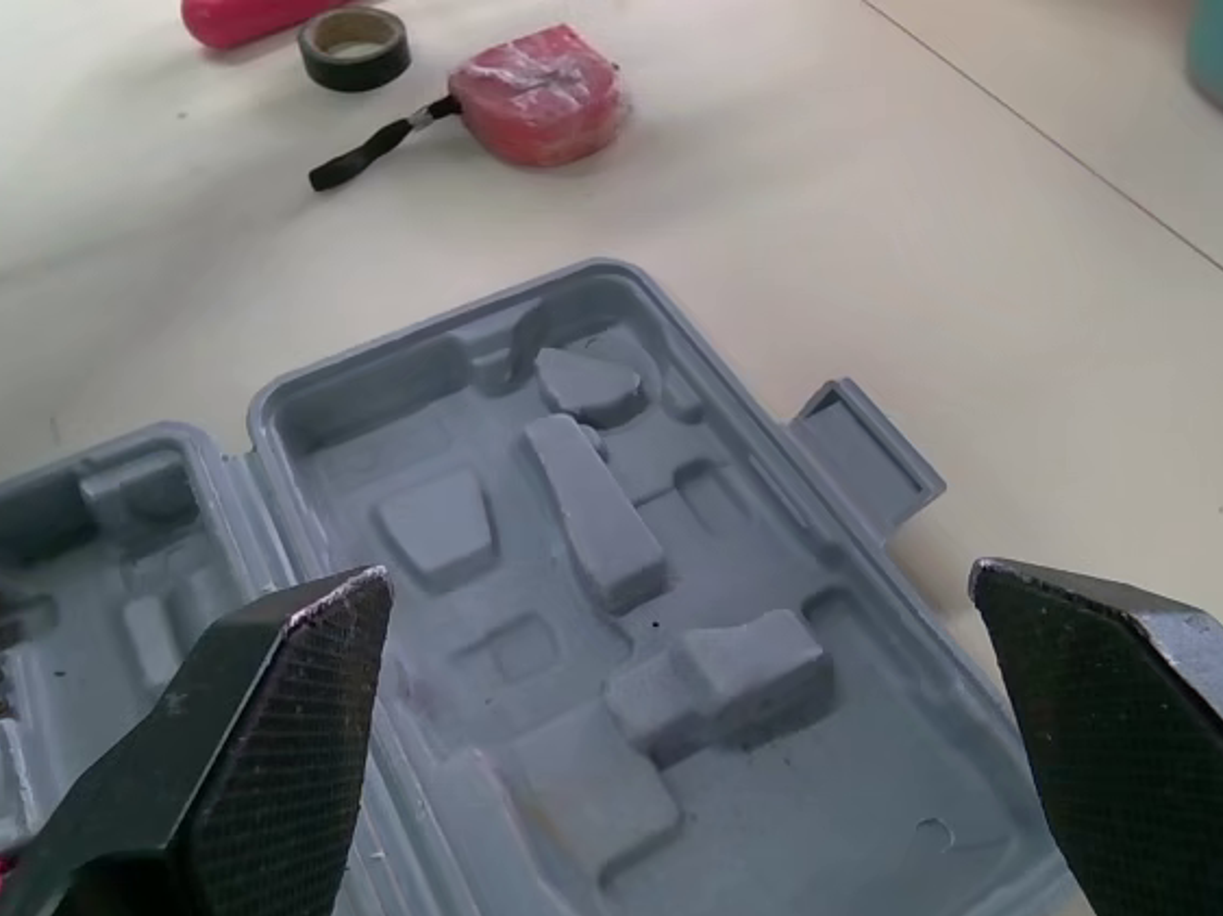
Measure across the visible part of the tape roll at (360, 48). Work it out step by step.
Physical size ~ 4.2 cm
Endpoints: (303, 58), (408, 40)
Apparent size = sqrt((408 - 303)**2 + (58 - 40)**2) = 107 px
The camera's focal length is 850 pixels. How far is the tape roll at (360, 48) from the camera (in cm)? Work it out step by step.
Depth = focal length * physical size / apparent size = 850 * 4.2 / 107 = 33.4 cm
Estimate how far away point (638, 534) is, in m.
0.210
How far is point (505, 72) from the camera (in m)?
0.308
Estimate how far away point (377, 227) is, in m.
0.290
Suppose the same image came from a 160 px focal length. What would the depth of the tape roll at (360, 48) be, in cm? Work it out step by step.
Depth = focal length * physical size / apparent size = 160 * 4.2 / 107 = 6.3 cm
